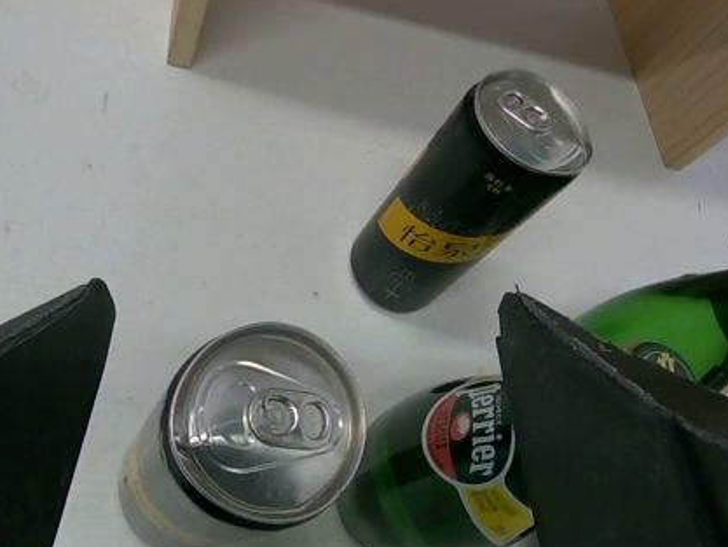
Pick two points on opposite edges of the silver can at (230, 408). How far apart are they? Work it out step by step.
Real size ~ 5.1 cm
Opposite edges: (213, 340), (261, 531)
Size in pixels = sqrt((261 - 213)**2 + (531 - 340)**2) = 197 px
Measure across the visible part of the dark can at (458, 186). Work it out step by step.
Real size ~ 5.3 cm
Opposite edges: (426, 148), (503, 238)
Size in pixels = sqrt((503 - 426)**2 + (238 - 148)**2) = 118 px
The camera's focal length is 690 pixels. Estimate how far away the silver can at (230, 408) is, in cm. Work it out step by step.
Distance from the camera = focal length * real size / size in pixels = 690 * 5.1 / 197 = 17.9 cm
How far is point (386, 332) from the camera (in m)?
0.377
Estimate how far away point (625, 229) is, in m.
0.483
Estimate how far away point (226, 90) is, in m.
0.421
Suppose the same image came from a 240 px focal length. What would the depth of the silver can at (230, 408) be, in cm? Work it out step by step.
Distance from the camera = focal length * real size / size in pixels = 240 * 5.1 / 197 = 6.2 cm
